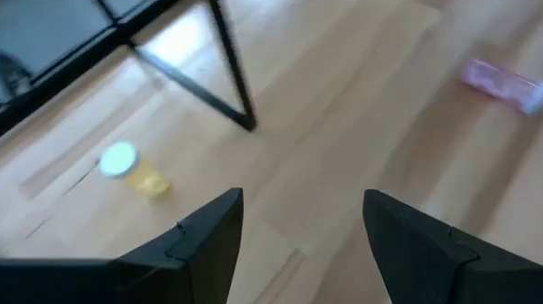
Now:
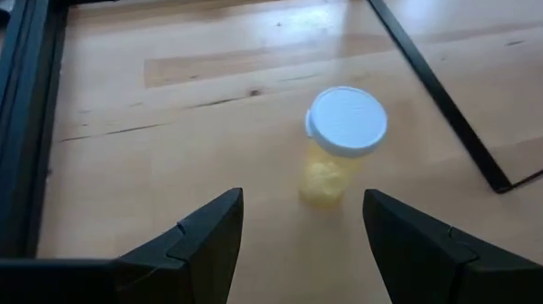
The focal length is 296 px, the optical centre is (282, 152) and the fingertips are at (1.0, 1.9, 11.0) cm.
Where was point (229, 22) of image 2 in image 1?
[61, 126]
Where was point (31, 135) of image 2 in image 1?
out of view
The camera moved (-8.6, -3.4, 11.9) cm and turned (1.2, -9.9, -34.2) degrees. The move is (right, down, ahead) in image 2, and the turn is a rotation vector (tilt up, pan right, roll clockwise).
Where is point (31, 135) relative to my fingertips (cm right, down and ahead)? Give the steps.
Same point in image 1: out of view, so can't triangulate
Depth by eye: about 15.3 cm
Right of the camera: about -13.2 cm
Down from the camera: about -0.9 cm
Offset = (right, down, depth) - fingertips = (-13.2, -0.9, 15.3) - (1.0, 1.9, 11.0) = (-14.2, -2.8, 4.3) cm
If I closed now, would that point be between the fingertips? no
